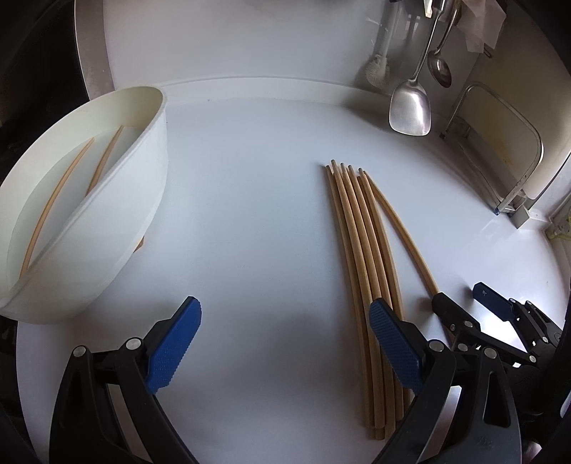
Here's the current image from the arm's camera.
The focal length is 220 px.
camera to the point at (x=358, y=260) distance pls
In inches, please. 6.4
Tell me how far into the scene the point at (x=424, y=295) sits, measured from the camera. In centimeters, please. 15.7
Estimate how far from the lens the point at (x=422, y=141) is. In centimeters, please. 31.3
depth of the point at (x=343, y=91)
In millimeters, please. 314
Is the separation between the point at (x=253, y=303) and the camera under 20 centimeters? yes
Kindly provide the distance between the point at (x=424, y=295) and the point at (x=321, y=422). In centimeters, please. 13.0
